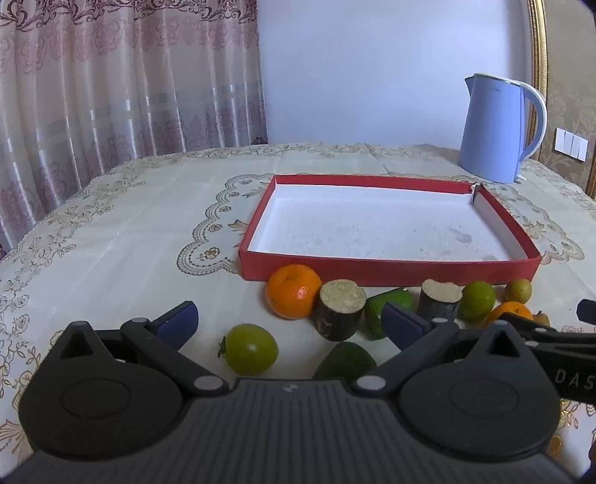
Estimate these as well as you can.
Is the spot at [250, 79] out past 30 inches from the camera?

yep

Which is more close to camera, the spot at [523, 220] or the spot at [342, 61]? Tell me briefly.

Going with the spot at [523, 220].

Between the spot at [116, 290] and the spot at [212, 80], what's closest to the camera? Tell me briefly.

The spot at [116, 290] is the nearer one.

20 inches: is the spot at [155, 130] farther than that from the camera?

yep

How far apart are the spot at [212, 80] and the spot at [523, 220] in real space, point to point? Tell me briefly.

47.6 inches

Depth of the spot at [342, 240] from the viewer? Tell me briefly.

That's 11.9 inches.

